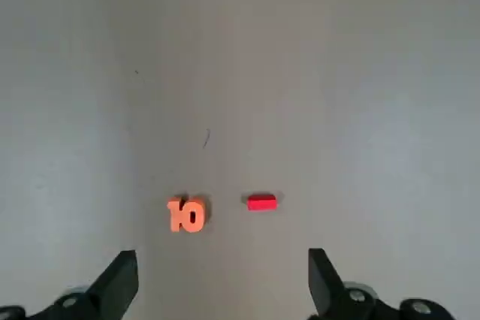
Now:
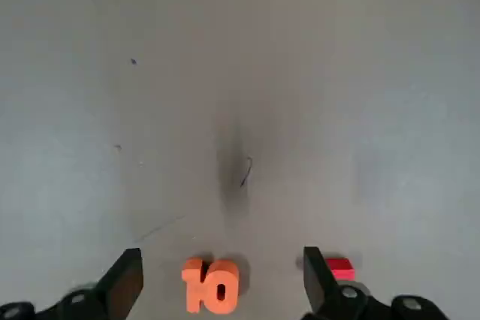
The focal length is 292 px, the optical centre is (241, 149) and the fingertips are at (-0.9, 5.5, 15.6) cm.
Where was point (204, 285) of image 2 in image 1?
[182, 212]
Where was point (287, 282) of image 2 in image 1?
[237, 212]
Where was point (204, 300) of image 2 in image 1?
[182, 222]
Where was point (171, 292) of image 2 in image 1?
[161, 220]
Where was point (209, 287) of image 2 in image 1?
[185, 213]
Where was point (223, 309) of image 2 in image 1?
[194, 229]
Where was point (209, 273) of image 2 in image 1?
[185, 204]
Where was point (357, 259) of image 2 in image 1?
[280, 196]
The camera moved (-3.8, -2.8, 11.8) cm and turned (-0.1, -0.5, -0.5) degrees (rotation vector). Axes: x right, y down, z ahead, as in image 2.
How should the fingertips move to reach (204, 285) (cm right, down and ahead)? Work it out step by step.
In image 1: (182, 212)
Lens distortion: small
Corrected for the turn = (182, 212) rotated by (0.1, 0.5, 0.5) degrees = (184, 211)
Disparity in y = 211 - 285 = -74 px
Pixels from centre = 211 - 149 = 62 px
Depth = (focal length × move down - pixels from centre × move ahead) / disparity = (292 × (-2.8) - 62 × 11.8) / (-74) = (-817.6 - 731.6) / (-74) = -1549.2 / (-74) = 20.9 cm
Right of the camera = (x - centre x) × depth / focal length = (204 - 241) × 20.9 / 292 = -2.6 cm
Down from the camera = (y - centre y) × depth / focal length = (285 - 149) × 20.9 / 292 = 9.7 cm
From the fingertips = (right, down, depth) - fingertips = (-2.6, 9.7, 20.9) - (-0.9, 5.5, 15.6) = (-1.7, 4.2, 5.3) cm
Would the fingertips close on that exact spot? no
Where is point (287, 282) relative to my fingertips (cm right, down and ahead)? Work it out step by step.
In image 1: (237, 212)
Lens distortion: small
Corrected for the turn = (237, 212) rotated by (0.1, 0.5, 0.5) degrees = (239, 211)
Disparity in y = 211 - 282 = -71 px
Pixels from centre = 211 - 149 = 62 px
Depth = (focal length × move down - pixels from centre × move ahead) / disparity = (292 × (-2.8) - 62 × 11.8) / (-71) = (-817.6 - 731.6) / (-71) = -1549.2 / (-71) = 21.8 cm
Right of the camera = (x - centre x) × depth / focal length = (287 - 241) × 21.8 / 292 = 3.4 cm
Down from the camera = (y - centre y) × depth / focal length = (282 - 149) × 21.8 / 292 = 9.9 cm
From the fingertips = (right, down, depth) - fingertips = (3.4, 9.9, 21.8) - (-0.9, 5.5, 15.6) = (4.3, 4.4, 6.2) cm
Would the fingertips close on that exact spot? no
